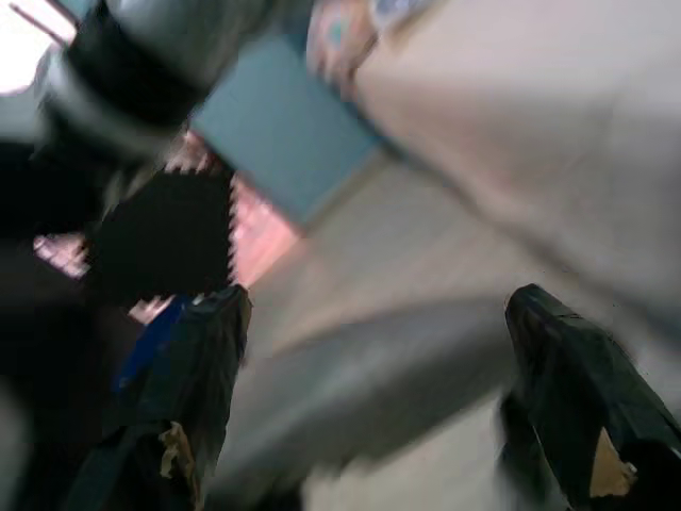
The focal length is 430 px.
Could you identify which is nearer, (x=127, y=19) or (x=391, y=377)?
(x=127, y=19)

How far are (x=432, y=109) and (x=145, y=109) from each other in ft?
2.193

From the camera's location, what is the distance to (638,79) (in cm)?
32.9

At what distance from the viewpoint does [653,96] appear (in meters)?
0.313

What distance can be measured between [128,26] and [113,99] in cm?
3.4

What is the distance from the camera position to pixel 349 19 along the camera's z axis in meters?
1.038

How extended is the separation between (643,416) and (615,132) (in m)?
0.371

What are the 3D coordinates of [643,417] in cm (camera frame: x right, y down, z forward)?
(4.4, 2.4, 6.1)

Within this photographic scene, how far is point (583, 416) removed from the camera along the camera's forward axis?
0.070m

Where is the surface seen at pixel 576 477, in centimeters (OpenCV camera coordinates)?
(4.1, 3.9, 7.3)

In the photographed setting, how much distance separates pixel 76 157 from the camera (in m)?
0.210

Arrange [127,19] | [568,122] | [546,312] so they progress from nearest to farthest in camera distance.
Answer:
[546,312] < [127,19] < [568,122]

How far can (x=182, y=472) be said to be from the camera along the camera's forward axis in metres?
0.065

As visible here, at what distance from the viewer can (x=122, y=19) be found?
16.9 centimetres

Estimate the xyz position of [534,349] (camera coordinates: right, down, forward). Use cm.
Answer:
(4.1, 2.1, 9.0)

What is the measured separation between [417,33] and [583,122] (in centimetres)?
58.3

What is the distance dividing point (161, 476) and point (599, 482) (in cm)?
6.7

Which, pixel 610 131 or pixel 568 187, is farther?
pixel 568 187

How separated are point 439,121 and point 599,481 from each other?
2.564 ft

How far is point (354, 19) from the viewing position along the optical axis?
3.344 feet

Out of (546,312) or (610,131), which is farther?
(610,131)

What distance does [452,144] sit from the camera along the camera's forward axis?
0.801 metres

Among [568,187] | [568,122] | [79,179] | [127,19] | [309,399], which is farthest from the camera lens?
[568,187]
